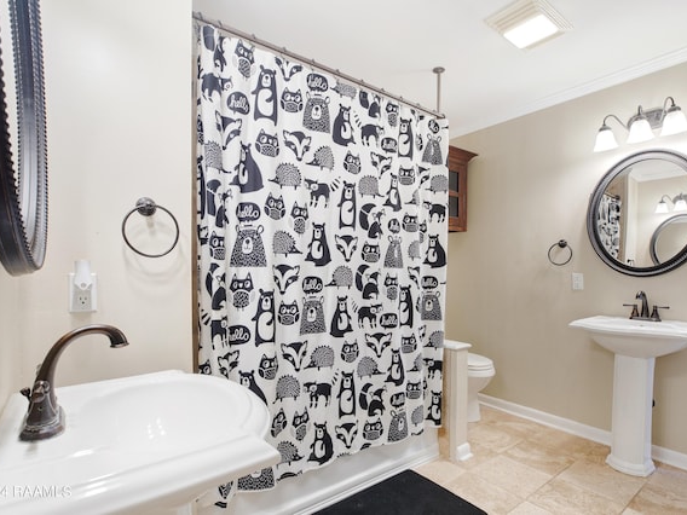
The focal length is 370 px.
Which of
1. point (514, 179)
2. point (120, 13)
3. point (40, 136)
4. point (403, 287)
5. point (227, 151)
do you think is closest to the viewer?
point (40, 136)

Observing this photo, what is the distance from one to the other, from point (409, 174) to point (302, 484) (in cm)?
173

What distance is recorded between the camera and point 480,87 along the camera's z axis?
8.69 feet

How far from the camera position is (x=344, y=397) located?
6.15ft

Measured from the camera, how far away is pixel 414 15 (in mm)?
1884

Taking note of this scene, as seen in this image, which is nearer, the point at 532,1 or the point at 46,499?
the point at 46,499

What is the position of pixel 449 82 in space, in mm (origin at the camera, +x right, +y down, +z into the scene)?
(750, -1234, 2582)

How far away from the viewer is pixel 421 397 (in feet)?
7.12

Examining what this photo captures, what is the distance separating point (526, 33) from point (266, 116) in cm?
145

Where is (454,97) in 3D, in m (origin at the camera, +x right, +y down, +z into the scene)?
(0.85, -1.23, 2.81)

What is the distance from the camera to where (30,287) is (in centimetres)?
107

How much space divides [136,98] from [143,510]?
3.87ft

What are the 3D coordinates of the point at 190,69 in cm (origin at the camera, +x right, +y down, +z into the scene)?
(-54, -66, 131)

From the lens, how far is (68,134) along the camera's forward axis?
44.3 inches

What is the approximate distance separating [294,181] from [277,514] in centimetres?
153

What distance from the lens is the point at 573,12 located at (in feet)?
6.03

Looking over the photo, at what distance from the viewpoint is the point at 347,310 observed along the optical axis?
188 cm

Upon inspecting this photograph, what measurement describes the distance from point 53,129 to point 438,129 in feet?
6.33

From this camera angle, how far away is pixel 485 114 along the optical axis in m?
3.12

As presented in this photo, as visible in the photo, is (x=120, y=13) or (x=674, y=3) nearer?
(x=120, y=13)

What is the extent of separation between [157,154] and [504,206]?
268cm

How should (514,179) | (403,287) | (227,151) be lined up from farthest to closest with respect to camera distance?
(514,179)
(403,287)
(227,151)

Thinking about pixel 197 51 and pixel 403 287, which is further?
pixel 403 287
